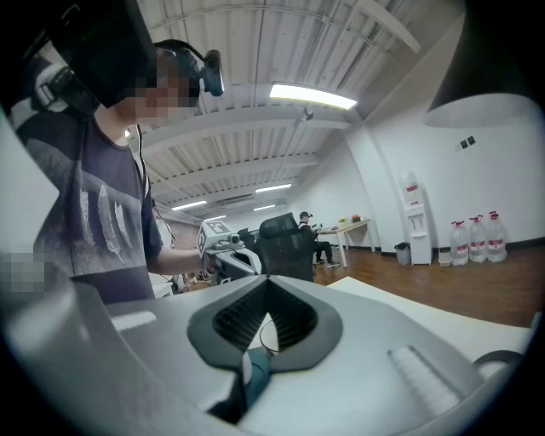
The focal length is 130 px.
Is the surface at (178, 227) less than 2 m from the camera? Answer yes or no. no
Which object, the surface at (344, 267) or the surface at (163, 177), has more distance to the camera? the surface at (163, 177)
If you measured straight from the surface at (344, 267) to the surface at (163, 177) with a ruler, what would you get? 4.76 m
